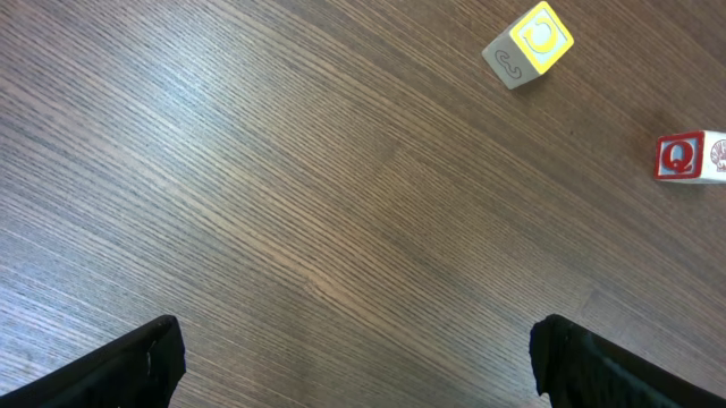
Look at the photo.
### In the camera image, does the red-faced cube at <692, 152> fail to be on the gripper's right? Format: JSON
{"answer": "no"}

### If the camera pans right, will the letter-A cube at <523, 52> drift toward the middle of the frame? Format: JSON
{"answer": "yes"}

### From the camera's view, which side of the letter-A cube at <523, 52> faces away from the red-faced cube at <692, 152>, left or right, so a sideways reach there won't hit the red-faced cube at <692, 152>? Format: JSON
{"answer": "left"}

